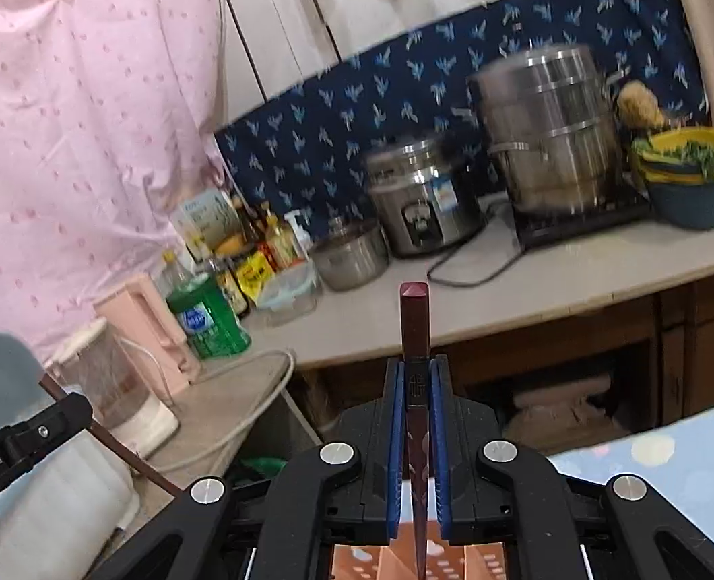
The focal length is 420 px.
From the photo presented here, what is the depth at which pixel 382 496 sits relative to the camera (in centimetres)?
7.2

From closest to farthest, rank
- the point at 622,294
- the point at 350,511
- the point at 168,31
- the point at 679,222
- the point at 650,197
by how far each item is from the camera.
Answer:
1. the point at 350,511
2. the point at 622,294
3. the point at 679,222
4. the point at 650,197
5. the point at 168,31

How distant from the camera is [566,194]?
705mm

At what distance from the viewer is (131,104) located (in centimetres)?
94.0

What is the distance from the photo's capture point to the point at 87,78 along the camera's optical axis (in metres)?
0.822

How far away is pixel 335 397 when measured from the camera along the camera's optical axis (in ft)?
3.129

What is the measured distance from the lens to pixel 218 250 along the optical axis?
1.177 meters

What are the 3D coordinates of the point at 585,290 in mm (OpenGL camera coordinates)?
(353, -4, -581)

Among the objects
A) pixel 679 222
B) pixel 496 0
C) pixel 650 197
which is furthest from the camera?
pixel 496 0

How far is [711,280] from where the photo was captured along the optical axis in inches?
22.27

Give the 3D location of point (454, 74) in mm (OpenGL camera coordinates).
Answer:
(239, 559, -959)

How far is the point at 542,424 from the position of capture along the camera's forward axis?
1.024 metres

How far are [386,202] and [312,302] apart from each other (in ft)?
0.923

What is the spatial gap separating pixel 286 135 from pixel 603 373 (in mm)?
1153

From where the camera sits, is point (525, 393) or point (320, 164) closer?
point (525, 393)

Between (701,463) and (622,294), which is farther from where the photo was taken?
(622,294)

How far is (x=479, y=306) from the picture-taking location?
2.220 feet

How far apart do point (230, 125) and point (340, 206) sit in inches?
17.75

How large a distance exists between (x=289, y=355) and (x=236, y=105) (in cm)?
95.6

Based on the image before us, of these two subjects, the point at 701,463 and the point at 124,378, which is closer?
the point at 701,463

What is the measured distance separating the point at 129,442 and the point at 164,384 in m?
0.149

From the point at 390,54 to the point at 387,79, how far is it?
0.068 metres

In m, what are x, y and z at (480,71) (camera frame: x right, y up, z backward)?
(0.227, 0.420, -0.699)
